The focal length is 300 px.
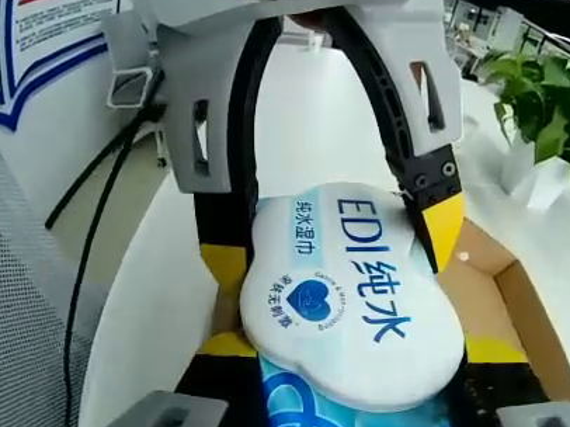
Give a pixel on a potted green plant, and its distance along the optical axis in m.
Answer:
(566,117), 0.281 m

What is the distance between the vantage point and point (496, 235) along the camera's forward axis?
1.211 ft

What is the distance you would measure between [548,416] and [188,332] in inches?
10.75

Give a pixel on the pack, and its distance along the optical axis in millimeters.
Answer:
(348, 298), 93 millimeters

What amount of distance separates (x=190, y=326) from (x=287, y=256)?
19.9 cm

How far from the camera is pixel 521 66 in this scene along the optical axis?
0.345 metres

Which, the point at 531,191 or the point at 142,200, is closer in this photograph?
the point at 531,191

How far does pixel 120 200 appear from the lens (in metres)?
1.593

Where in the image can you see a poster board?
(25, 30)

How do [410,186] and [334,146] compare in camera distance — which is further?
[334,146]

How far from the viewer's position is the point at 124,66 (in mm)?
1564

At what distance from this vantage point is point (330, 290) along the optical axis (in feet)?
0.316

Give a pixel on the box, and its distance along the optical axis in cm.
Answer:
[518, 305], 23.6 cm

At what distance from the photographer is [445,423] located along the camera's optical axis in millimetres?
67

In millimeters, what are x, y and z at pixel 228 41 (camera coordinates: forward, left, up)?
(81, 21, 52)

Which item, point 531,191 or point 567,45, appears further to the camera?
point 567,45

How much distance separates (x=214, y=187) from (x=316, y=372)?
72 mm

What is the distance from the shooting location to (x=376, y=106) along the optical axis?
3.77 inches

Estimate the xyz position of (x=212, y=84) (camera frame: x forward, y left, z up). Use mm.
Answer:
(91, 26, 41)

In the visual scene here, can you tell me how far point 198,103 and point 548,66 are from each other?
1.533 ft

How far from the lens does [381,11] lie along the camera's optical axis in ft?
0.238
